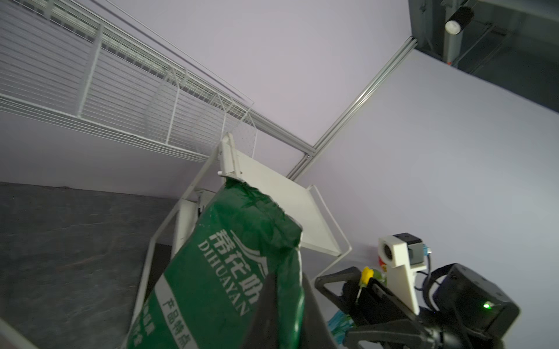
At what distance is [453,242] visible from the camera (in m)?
0.588

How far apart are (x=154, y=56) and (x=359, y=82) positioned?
683 millimetres

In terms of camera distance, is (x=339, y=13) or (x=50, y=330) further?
(x=339, y=13)

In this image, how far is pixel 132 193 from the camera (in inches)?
22.93

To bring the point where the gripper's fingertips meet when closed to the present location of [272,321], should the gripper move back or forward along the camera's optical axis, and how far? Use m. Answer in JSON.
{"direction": "back", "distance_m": 0.030}

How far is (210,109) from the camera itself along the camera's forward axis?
1.787ft

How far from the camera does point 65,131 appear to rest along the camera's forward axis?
415mm

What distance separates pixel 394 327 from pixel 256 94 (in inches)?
21.38

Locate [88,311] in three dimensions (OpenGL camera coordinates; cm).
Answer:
(-35.8, -24.2, -36.2)

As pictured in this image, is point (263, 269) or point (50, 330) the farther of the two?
point (50, 330)

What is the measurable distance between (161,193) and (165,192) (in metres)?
0.013

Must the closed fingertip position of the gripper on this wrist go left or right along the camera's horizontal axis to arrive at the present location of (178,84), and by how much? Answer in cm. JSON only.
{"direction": "left", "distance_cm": 22.5}

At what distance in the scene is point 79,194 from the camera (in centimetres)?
48.3

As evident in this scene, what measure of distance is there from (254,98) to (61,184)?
0.513m

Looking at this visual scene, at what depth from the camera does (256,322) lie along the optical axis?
0.206 feet

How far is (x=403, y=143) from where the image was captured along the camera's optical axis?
28.15 inches

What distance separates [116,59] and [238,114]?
0.268 metres

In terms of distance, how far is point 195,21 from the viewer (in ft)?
1.272

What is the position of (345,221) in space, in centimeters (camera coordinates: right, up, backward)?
(25.3, -18.6, -78.5)

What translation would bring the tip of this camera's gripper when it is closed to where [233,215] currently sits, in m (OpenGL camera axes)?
(-0.029, 0.026, -0.023)

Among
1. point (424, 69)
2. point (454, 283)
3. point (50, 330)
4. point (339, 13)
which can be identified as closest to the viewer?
point (454, 283)

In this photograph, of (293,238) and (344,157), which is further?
(344,157)

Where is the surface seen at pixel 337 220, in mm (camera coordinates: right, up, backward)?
(229, -185, -801)

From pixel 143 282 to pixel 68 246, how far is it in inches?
6.39

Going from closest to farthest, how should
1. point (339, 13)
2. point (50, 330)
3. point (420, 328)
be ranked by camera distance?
point (420, 328)
point (50, 330)
point (339, 13)

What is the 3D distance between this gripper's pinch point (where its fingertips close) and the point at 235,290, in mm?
23

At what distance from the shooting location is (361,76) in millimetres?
750
